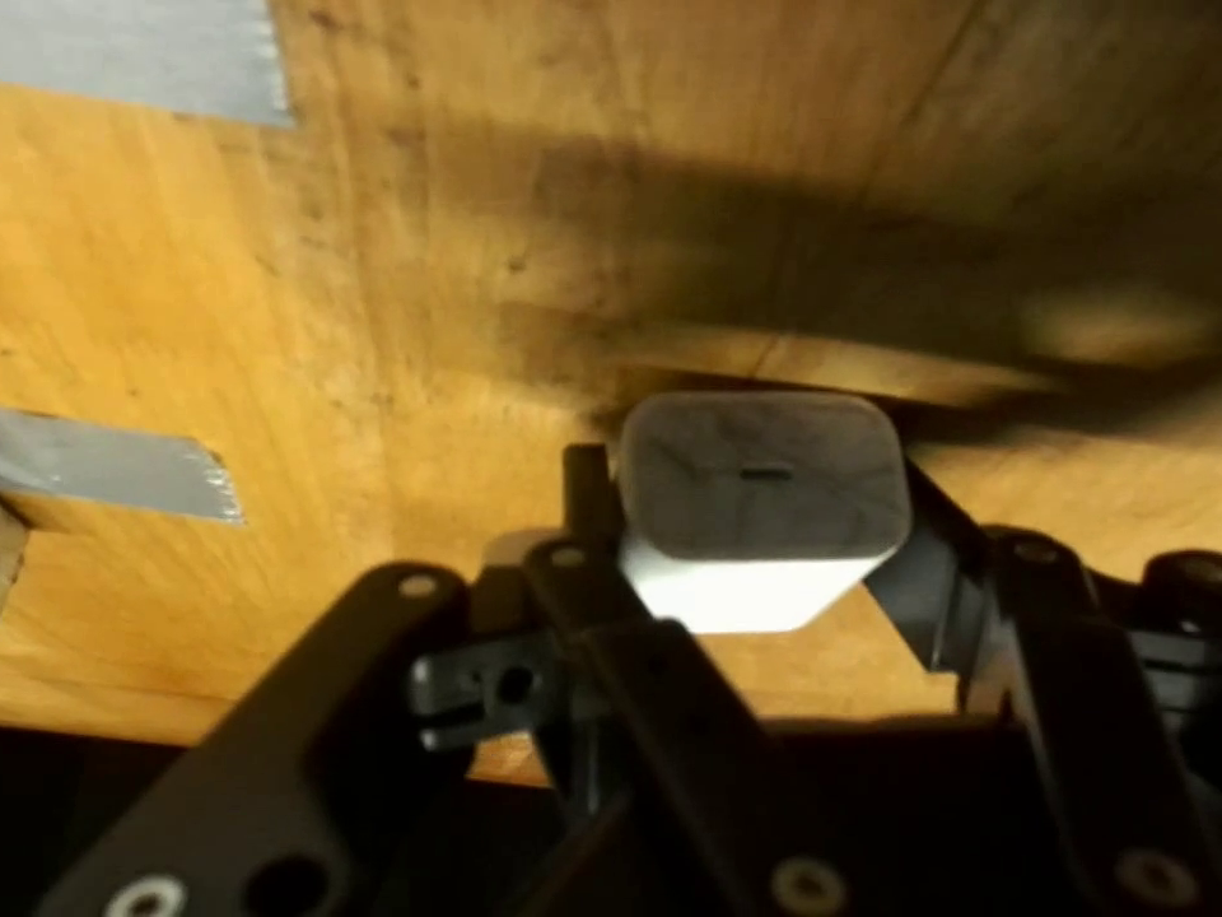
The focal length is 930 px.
Prompt: How far should the jaws open to grab the white charger block at (760, 473)? Tell me briefly.
Response: 1.7 inches, roughly.

Prompt: So how far away from us is the white charger block at (760, 473) in this picture? Answer in a sentence.
Response: It's about 5.6 inches away.

